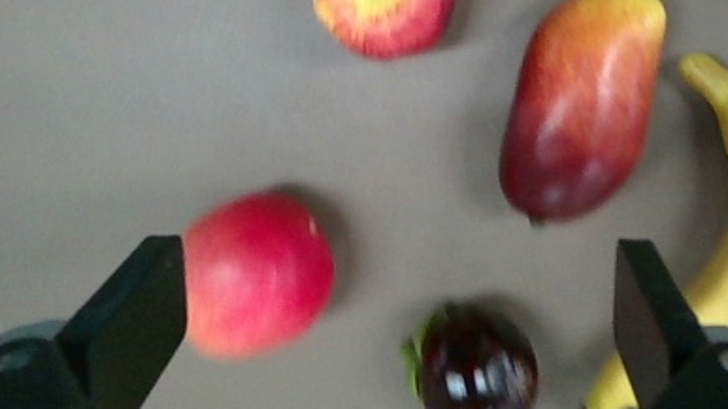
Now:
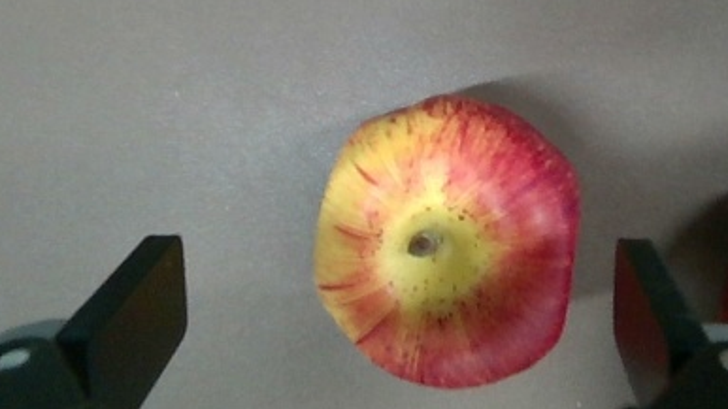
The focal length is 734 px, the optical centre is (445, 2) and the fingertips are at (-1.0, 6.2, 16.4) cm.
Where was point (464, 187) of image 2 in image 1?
out of view
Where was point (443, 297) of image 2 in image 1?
[380, 8]
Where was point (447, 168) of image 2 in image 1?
out of view
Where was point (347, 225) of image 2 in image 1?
out of view
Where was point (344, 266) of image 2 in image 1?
out of view
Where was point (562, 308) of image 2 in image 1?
[439, 21]
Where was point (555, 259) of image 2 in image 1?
out of view
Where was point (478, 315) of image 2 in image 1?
[396, 19]
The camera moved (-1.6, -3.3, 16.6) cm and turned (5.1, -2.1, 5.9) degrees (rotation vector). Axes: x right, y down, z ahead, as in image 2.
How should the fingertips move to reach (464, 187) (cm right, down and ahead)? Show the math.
In image 1: out of view, so can't triangulate
Estimated depth ≈ 16.9 cm
Right of the camera = (x - centre x) × depth / focal length = (464 - 445) × 16.9 / 734 = 0.4 cm
Down from the camera = (y - centre y) × depth / focal length = (187 - 2) × 16.9 / 734 = 4.3 cm
From the fingertips = (right, down, depth) - fingertips = (0.4, 4.3, 16.9) - (-1.0, 6.2, 16.4) = (1.4, -1.9, 0.5) cm
Between the fingers? no
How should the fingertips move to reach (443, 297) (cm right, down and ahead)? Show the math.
In image 1: (380, 8)
Lens distortion: small
Without the rotation = (380, 8) rotated by (-5.1, 2.1, -5.9) degrees = (411, 79)
Parallax in y = 79 - 297 = -218 px
Pixels from centre = 79 - 2 = 77 px
Depth = (focal length × move down - pixels from centre × move ahead) / parallax = (734 × (-3.3) - 77 × 16.6) / (-218) = (-2422.2 - 1278.2) / (-218) = -3700.4 / (-218) = 17.0 cm
Right of the camera = (x - centre x) × depth / focal length = (443 - 445) × 17.0 / 734 = 0.0 cm
Down from the camera = (y - centre y) × depth / focal length = (297 - 2) × 17.0 / 734 = 6.8 cm
From the fingertips = (right, down, depth) - fingertips = (0.0, 6.8, 17.0) - (-1.0, 6.2, 16.4) = (1.0, 0.6, 0.6) cm
Between the fingers? maybe
